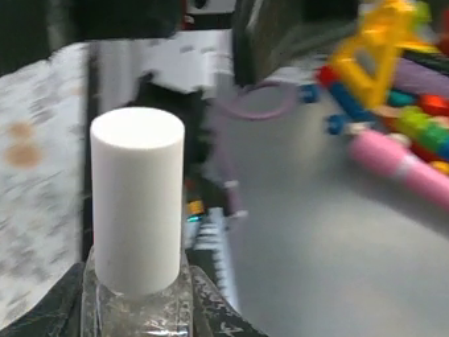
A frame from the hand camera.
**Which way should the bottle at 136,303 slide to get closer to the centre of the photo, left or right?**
right

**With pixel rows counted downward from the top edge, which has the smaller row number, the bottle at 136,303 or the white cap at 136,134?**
the white cap

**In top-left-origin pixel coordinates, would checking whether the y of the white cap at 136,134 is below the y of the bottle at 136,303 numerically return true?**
yes

